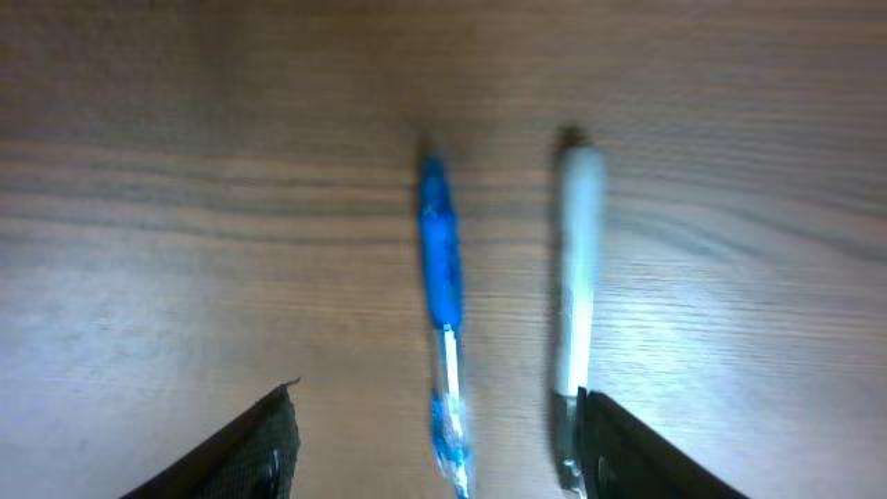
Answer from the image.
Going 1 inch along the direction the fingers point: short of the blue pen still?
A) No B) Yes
B) Yes
